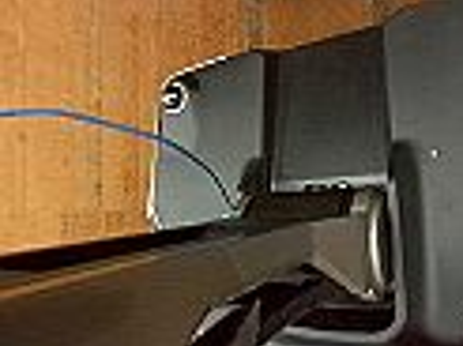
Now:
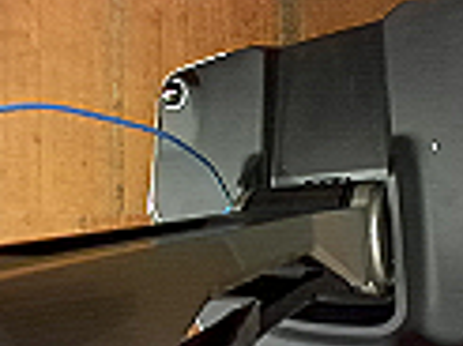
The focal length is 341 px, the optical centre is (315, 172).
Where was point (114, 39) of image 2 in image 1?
[95, 42]
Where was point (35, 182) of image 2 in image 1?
[20, 179]
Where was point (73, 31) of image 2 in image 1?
[56, 34]
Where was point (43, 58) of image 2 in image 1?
[28, 59]
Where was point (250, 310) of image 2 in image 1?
on the gripper
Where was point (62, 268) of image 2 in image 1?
on the gripper
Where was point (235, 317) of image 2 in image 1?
on the gripper
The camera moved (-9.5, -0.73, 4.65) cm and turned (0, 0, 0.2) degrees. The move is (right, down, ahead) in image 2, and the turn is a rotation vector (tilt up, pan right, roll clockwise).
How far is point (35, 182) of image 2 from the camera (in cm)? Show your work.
Match in image 1: (20, 179)
Lens distortion: small
With the camera's turn undone = (20, 179) rotated by (0, 0, -0.2) degrees = (20, 180)
Parallax in x = 20 - 35 = -15 px
Pixels from centre = 20 - 315 = -295 px
Depth = (focal length * move right - pixels from centre * move ahead) / parallax = (341 * (-9.5) - (-295) * 4.65) / (-15) = (-3239.5 - (-1371.75)) / (-15) = -1867.75 / (-15) = 124.5 cm
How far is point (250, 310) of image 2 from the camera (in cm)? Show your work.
Match in image 1: it moves with the camera, so can't triangulate
Depth by eye ≈ 12.2 cm
